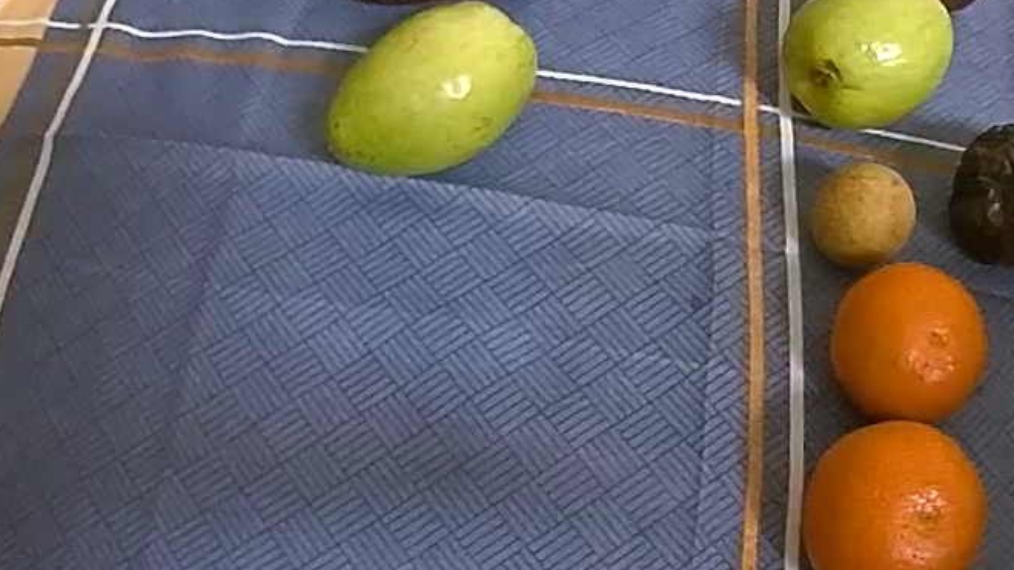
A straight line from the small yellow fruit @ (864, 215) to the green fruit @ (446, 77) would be 10.0 cm long.
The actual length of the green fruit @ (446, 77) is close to 5.0 cm.
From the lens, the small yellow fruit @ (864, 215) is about 20.2 cm away.
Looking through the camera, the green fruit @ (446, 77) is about 20.4 cm away.
